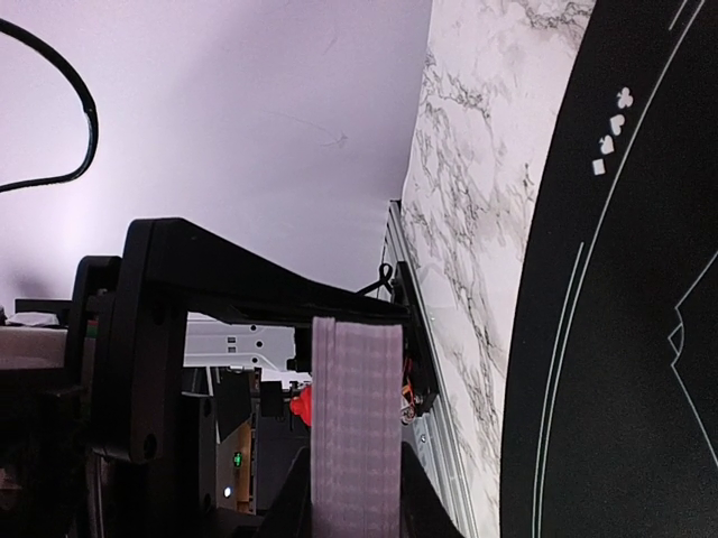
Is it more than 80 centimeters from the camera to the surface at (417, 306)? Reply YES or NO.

NO

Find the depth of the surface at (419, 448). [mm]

The depth is 419 millimeters.

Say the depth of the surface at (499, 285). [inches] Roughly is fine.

Estimated at 10 inches.

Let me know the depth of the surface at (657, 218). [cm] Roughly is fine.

Maybe 11 centimeters.

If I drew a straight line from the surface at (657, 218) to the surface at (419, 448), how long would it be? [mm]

Best guess: 391 millimeters.

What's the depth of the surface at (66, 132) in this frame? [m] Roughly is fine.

I'd say 0.46 meters.

